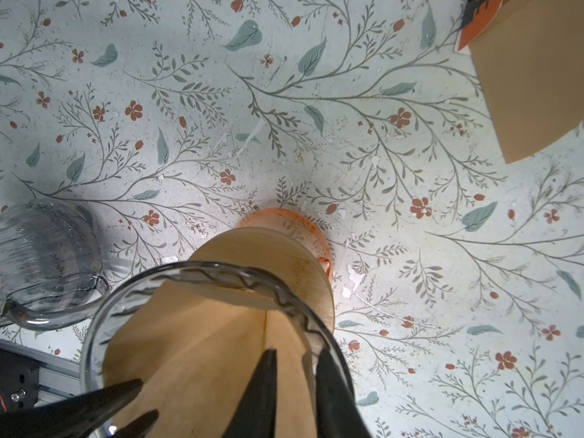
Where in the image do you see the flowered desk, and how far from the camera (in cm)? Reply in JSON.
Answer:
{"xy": [419, 171], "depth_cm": 22.5}

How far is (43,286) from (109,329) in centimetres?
18.0

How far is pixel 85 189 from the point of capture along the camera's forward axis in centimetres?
26.5

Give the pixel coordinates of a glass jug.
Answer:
(33, 247)

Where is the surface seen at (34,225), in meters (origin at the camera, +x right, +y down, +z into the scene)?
(-0.224, 0.006, 0.228)

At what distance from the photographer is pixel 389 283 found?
24.6 cm

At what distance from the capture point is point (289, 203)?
9.60 inches

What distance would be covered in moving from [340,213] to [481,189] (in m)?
0.12

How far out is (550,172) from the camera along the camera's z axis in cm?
21.3

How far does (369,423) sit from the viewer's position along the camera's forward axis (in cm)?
27.3

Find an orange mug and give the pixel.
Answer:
[292, 227]

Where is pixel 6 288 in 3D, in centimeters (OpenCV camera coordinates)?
(-21.3, 4.9, 19.7)

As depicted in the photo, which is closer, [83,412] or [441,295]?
[83,412]

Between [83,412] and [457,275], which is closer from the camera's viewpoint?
[83,412]

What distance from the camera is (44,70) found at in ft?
0.81

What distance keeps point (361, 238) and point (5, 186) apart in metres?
0.37

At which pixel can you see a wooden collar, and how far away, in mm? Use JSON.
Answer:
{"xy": [273, 266], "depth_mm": 148}

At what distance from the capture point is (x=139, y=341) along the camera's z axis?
0.12m

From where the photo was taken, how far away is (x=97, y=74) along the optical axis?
24.3cm
